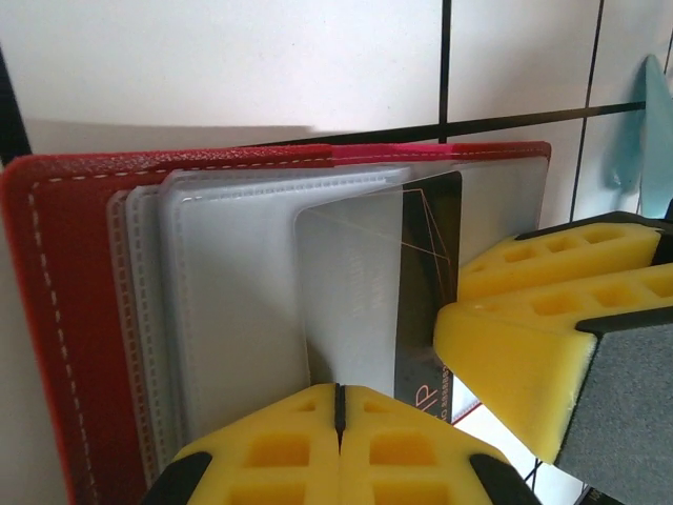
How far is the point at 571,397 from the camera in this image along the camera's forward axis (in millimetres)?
89

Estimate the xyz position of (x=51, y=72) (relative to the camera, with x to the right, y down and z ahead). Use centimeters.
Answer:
(-4.1, -2.7, 6.0)

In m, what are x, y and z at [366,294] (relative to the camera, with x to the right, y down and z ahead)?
(0.007, 0.009, 0.097)

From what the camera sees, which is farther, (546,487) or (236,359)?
(546,487)

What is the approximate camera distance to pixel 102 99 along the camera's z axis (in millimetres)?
65

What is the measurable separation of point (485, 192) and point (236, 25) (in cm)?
8.5

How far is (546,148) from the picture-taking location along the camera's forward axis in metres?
0.154

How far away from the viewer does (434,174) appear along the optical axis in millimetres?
106

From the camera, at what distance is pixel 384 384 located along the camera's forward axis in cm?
11.0

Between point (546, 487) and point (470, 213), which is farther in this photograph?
point (546, 487)

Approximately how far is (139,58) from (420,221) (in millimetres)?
69

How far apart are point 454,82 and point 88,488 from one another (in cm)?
12.6

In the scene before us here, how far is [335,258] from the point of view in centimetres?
8.9

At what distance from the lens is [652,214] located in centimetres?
19.6

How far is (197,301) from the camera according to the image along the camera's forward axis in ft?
0.231

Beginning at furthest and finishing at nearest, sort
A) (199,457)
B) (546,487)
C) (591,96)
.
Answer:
(546,487) → (591,96) → (199,457)

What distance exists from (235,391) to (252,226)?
3.2 cm

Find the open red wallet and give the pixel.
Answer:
(74, 317)
